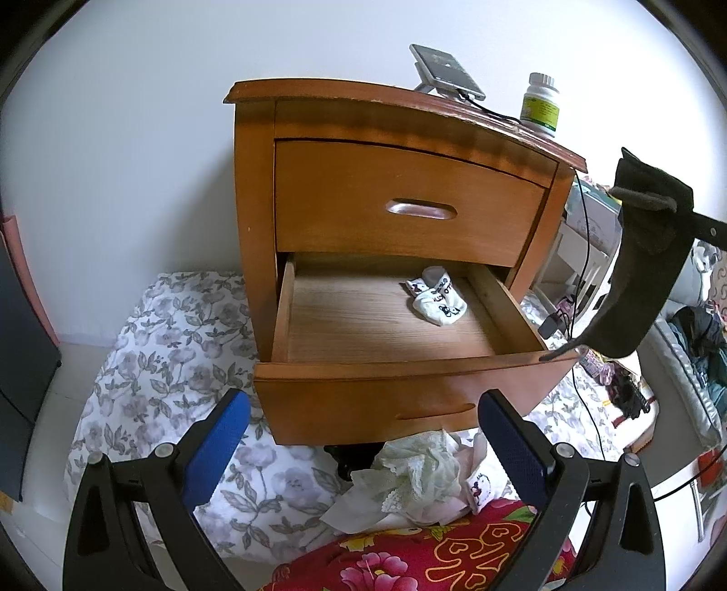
The distance between the camera and the nightstand at column 409, row 205 comes out to 0.34m.
From where the picture was taken, the point at column 425, row 356 is about 0.38m away.
The range from the camera to the point at column 375, row 358 is 0.37m.
